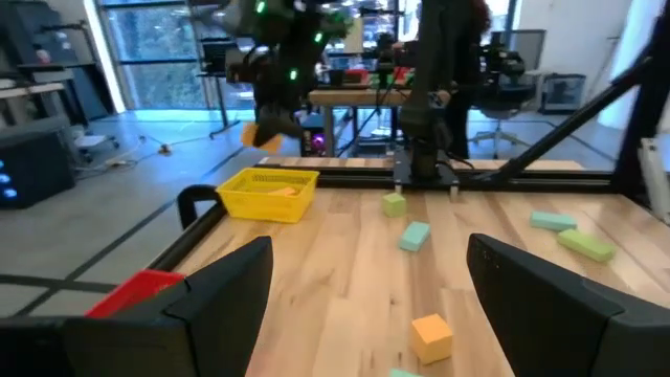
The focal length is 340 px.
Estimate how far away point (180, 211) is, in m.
0.625
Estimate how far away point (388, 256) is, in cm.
48.2
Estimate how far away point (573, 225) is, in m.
0.515
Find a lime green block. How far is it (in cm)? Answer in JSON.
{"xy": [578, 241], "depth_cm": 47.0}
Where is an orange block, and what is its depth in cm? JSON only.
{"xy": [431, 338], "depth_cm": 31.2}
